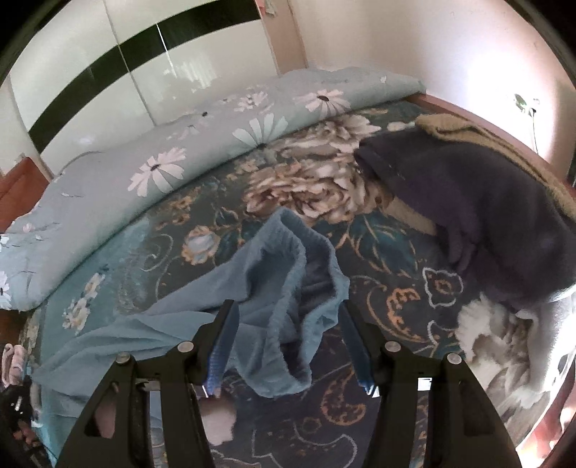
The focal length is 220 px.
How far does the blue garment @ (x=273, y=288) lie from the point of view of this shot (inches)? Roughly is fine. Digits only.
9
Give the depth of the bed @ (x=414, y=306) relative to the camera. Answer in inches. Roughly is fine. Digits only.
7
Next: depth of the spot at pixel (x=204, y=283) minus depth of the spot at pixel (x=343, y=410). Answer in inches. Roughly is fine. Digits only.
4
What's the depth of the spot at pixel (x=197, y=144) in this frame (inches)? Roughly is fine. Digits only.
19
Depth of the spot at pixel (x=444, y=108) from the viewer (inches)? Roughly is fine. Digits only.
17
Depth of the spot at pixel (x=340, y=189) from the viewer (inches)? Roughly is fine. Digits only.
12
Is the spot at pixel (x=129, y=99) more in the foreground than the spot at pixel (x=413, y=197)? Reply YES or NO.
NO.
In the actual world, the spot at pixel (x=204, y=283) is how far from the bed @ (x=414, y=306) (inches)? Roughly is fine. Digits only.
9
